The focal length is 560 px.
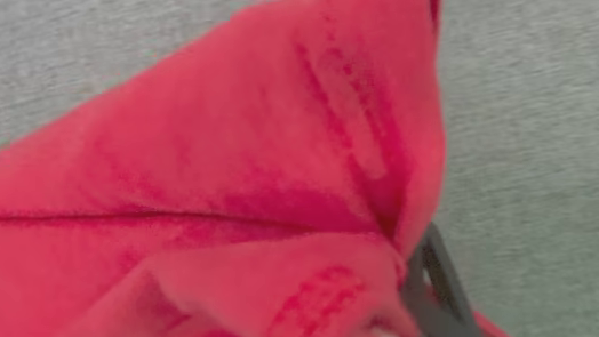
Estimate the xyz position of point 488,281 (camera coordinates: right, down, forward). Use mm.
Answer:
(54, 32, 155)

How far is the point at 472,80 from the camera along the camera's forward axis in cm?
16.1

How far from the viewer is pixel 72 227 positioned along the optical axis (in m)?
0.168

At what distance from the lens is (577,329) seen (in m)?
0.148

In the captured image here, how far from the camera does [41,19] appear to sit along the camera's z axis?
0.206 metres

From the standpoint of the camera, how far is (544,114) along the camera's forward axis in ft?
0.510

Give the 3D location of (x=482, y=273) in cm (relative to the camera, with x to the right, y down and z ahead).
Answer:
(5.2, 3.0, 15.6)

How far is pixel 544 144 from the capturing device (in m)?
0.155

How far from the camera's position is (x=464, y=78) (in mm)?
162

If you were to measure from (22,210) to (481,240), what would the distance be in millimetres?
133

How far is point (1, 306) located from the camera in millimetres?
176

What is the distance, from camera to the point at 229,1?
18.6cm

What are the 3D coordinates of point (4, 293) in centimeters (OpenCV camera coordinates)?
(-8.5, 3.6, 17.6)
